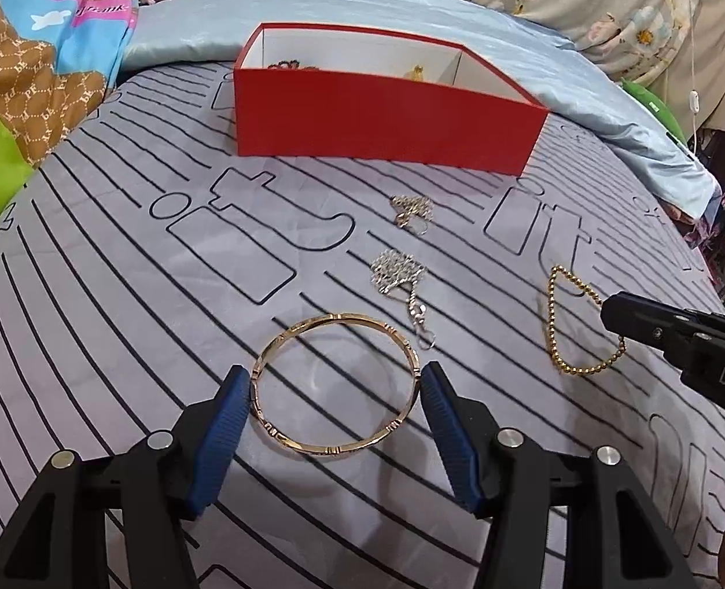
(1) Estimate how far from the lens pixel (x=131, y=284) is. [centimetres]
Solution: approx. 14.9 cm
(2) what depth is pixel (x=215, y=525) at
[centimetres]
Solution: approx. 10.0 cm
(3) Find the distance between pixel (x=187, y=64) and the camera. [centimetres]
Solution: approx. 33.2 cm
(4) Distance from pixel (x=131, y=284) to pixel (x=117, y=519) (centimetres)?
Solution: approx. 11.1 cm
